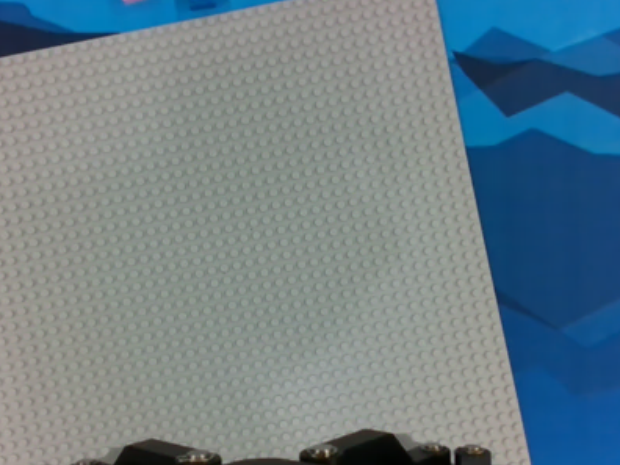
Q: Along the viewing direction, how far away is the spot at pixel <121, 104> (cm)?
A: 43 centimeters.
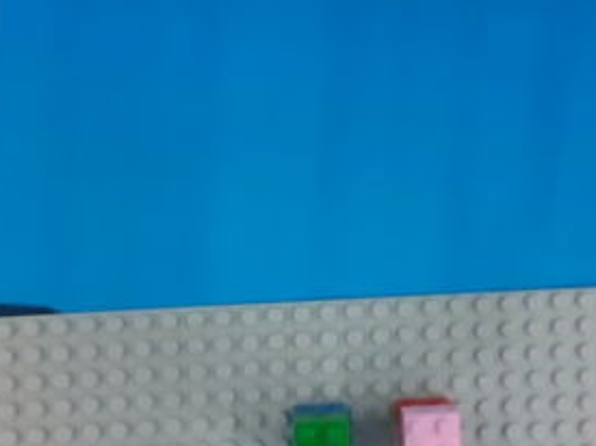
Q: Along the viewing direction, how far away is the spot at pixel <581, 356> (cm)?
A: 30 centimeters.
